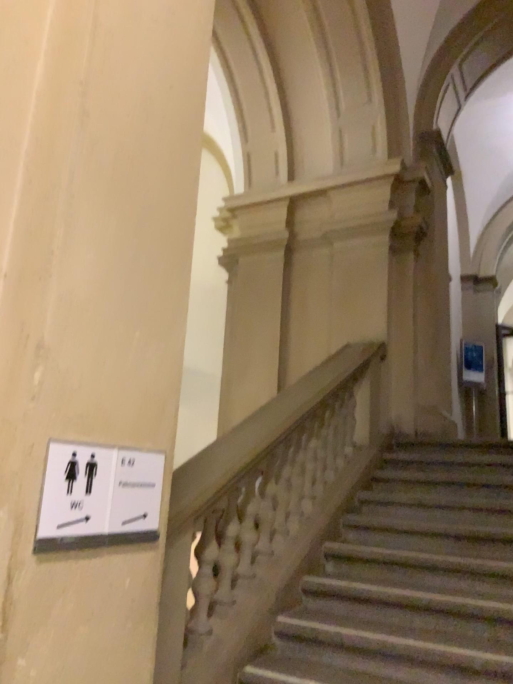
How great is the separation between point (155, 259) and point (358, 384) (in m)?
3.29

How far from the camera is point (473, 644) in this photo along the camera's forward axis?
8.41 ft

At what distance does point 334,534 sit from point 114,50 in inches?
116

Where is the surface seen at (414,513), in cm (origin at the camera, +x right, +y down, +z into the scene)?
(100, 110, 366)

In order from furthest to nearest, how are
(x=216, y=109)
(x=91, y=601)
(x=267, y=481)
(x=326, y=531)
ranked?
(x=326, y=531) > (x=267, y=481) > (x=216, y=109) > (x=91, y=601)

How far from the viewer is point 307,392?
3.82m

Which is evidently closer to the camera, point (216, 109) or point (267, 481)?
point (216, 109)

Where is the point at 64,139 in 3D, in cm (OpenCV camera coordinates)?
(-48, -50, 142)

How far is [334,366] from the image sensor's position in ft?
14.0

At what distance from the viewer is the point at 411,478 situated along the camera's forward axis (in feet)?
13.7

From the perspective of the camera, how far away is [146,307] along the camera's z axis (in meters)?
1.62

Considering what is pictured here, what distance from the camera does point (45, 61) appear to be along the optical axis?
5.00 feet

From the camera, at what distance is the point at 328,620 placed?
9.43 ft

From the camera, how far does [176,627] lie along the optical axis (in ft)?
6.80

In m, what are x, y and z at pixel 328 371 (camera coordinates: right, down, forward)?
(0.52, 0.23, 4.19)

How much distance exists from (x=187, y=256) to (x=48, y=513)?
0.87 metres

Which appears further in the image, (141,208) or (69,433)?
(141,208)

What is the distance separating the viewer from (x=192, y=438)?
295cm

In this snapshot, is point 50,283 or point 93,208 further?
point 93,208

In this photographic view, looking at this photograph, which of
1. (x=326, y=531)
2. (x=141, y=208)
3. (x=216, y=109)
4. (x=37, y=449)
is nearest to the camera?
(x=37, y=449)

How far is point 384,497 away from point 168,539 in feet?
6.84

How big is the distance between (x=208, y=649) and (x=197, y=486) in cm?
72

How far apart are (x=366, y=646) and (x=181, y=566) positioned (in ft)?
3.35
